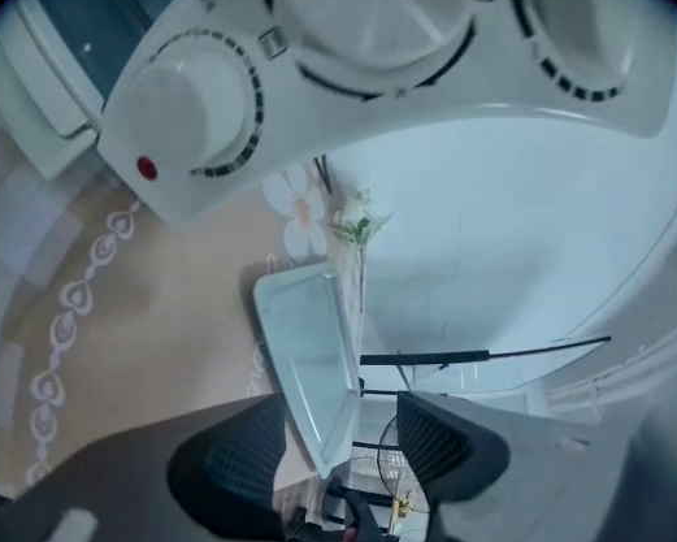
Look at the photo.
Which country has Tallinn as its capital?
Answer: Tallinn is the capital of Estonia.
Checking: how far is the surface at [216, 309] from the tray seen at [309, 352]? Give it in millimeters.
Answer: 157
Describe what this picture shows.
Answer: A wide-angle view past two dark gripper fingers shows a white panel with round knobs, a patterned tan surface, a pale tray and a white flower with green leaves.
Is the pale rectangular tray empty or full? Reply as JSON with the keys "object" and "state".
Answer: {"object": "tray", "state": "empty"}
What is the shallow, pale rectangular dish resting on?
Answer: It is resting on a table covered with a tan, patterned cloth.
